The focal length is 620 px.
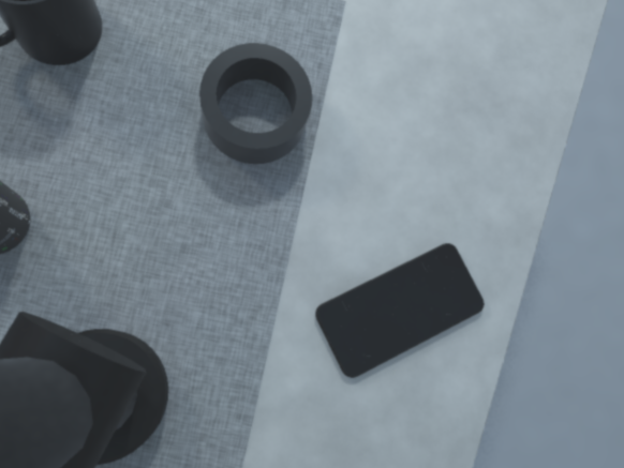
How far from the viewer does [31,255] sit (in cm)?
58.1

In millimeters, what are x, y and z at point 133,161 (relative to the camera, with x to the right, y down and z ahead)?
(-176, -72, 611)

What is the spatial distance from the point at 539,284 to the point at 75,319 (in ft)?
3.897

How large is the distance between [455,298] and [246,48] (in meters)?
0.319

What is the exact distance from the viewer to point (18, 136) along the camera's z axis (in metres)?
0.601

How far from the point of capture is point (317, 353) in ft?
1.960

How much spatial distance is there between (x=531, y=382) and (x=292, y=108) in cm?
107.0

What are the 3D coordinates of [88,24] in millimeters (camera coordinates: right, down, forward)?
(-212, -199, 590)

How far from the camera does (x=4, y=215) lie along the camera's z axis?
52.1 centimetres

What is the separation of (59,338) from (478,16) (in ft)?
1.840

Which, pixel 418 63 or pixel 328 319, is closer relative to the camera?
pixel 328 319

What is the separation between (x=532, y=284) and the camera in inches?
58.20

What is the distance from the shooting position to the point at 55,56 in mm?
601

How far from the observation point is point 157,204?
605 mm

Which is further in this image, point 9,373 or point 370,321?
point 370,321

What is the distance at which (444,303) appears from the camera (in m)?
0.614

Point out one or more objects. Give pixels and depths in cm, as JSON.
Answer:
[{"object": "phone", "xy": [399, 310], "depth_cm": 60.7}]
